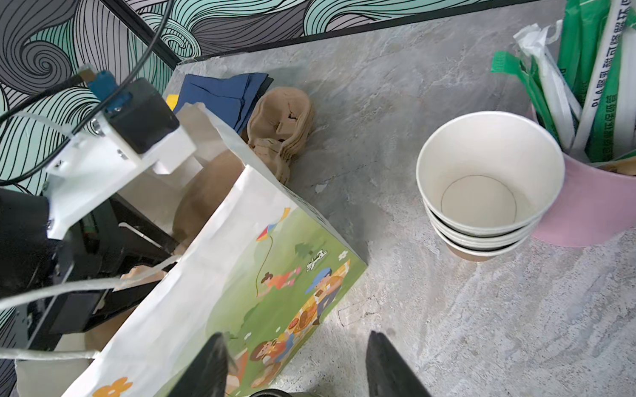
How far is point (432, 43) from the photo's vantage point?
0.480 metres

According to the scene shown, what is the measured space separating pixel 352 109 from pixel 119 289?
0.413 m

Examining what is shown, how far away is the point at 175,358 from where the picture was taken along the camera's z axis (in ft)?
0.256

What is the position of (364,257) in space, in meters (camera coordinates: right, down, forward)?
(0.061, 0.074, 0.398)

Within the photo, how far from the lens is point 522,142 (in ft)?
0.745

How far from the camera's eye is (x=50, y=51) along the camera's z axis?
57.4 cm

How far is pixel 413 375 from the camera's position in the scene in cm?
7.9

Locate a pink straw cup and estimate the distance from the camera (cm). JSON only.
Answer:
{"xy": [603, 208], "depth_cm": 23.7}

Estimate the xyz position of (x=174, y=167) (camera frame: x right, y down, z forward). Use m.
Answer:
(-0.093, -0.019, 0.177)

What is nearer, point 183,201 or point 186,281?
point 186,281

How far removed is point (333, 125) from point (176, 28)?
0.550 m

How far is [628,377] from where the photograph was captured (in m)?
0.278

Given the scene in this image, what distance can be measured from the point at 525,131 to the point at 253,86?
40.9 centimetres

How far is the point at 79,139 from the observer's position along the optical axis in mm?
148

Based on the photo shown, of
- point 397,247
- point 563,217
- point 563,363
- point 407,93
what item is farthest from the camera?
point 407,93

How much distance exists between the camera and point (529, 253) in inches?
13.17

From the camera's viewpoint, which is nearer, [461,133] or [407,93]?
[461,133]

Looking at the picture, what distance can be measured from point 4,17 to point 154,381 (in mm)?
815
